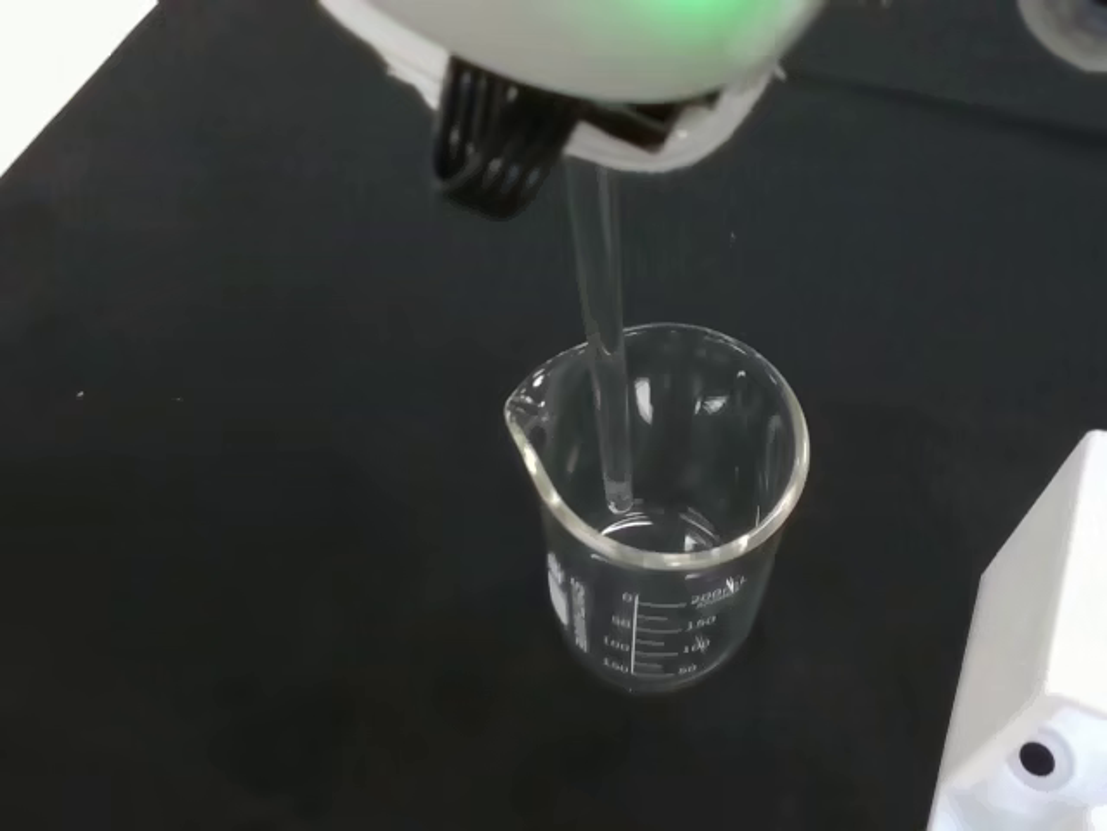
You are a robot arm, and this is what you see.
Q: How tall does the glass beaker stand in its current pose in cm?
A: 9.7
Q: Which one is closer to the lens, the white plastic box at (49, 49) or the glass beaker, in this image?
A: glass beaker
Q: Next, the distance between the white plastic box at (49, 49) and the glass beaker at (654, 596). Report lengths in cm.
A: 41.3
